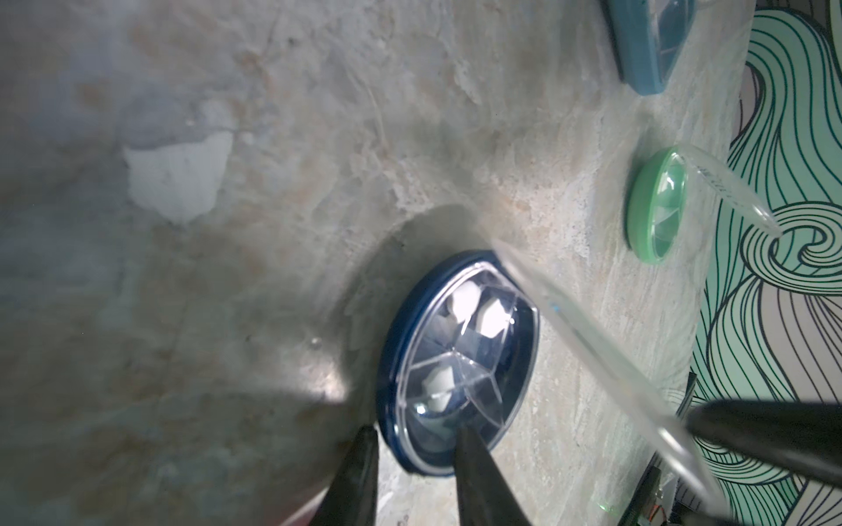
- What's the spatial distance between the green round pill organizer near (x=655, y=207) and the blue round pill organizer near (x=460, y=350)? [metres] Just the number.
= 0.188
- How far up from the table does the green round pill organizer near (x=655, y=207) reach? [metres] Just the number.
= 0.017
